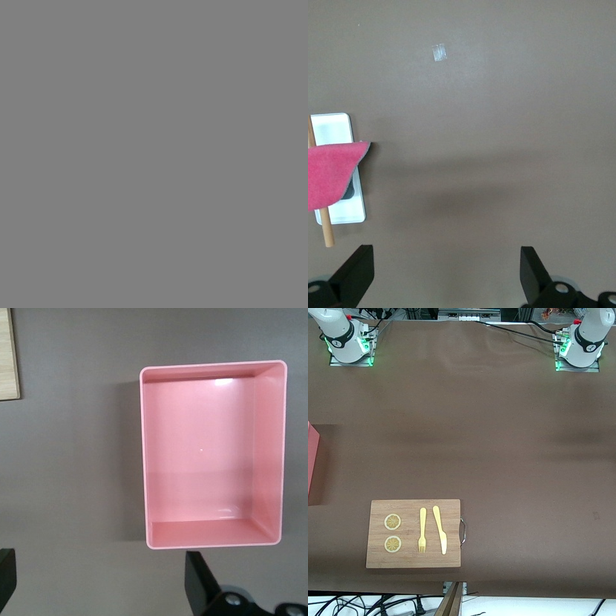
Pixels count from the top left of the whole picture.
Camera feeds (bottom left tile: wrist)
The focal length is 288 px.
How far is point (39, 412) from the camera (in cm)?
59.0
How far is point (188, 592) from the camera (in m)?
0.139
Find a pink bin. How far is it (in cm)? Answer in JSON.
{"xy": [209, 458], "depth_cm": 59.3}
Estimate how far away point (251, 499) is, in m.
0.603
